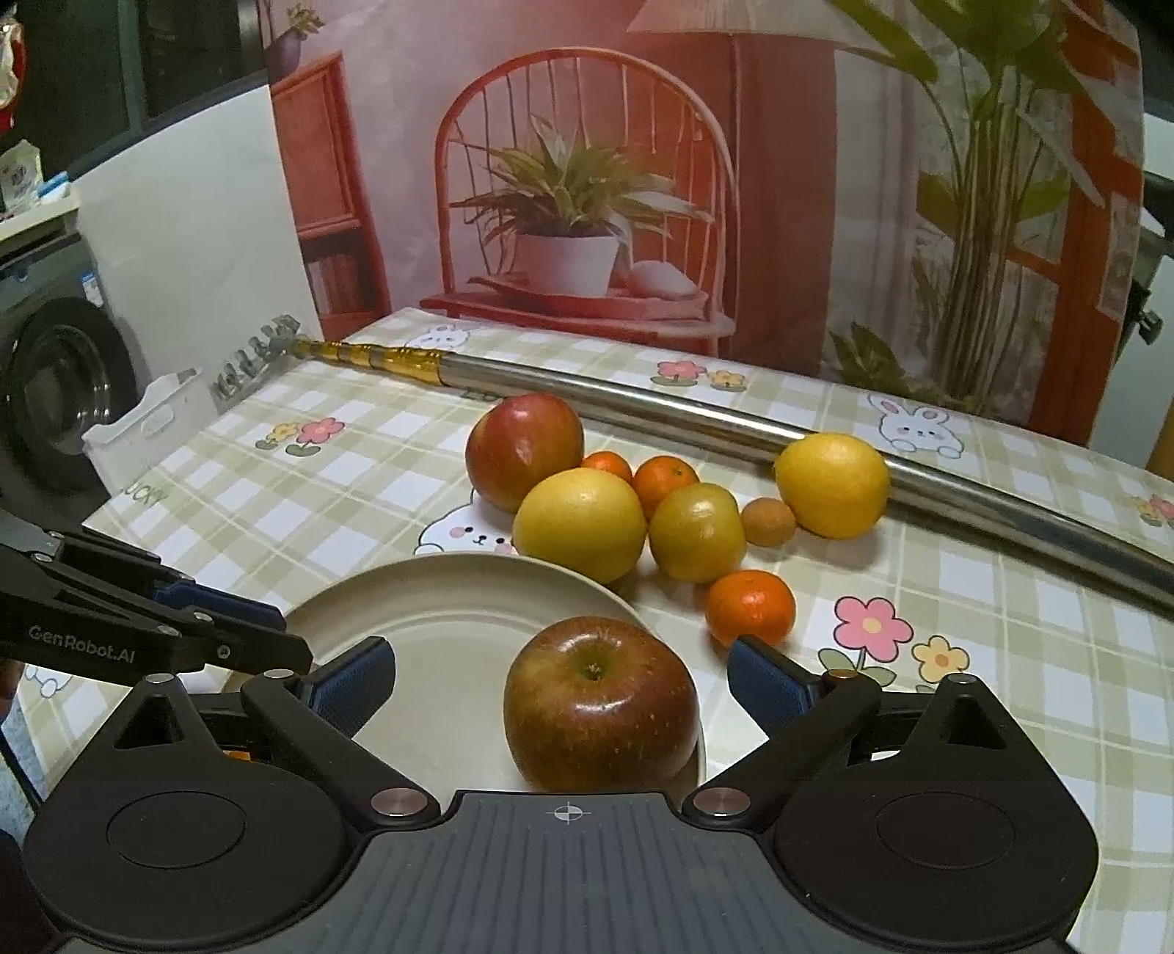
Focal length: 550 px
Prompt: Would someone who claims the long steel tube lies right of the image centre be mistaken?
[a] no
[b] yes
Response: a

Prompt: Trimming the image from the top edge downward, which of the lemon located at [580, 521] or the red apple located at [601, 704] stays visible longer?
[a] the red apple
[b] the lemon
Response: a

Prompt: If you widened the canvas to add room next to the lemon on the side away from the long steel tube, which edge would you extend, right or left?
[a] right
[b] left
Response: b

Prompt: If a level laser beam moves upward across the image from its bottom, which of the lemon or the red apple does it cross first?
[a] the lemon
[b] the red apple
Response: b

